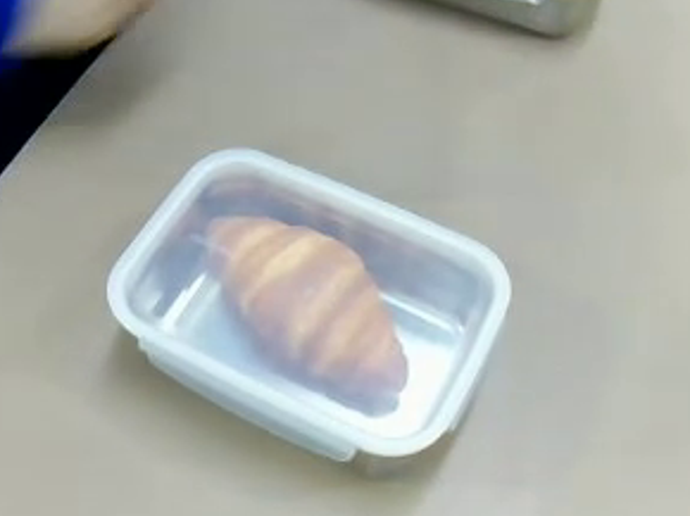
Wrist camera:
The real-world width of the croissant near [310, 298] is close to 7.7 centimeters.
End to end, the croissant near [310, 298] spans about 12.9 centimeters.
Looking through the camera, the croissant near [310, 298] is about 45.8 centimeters away.
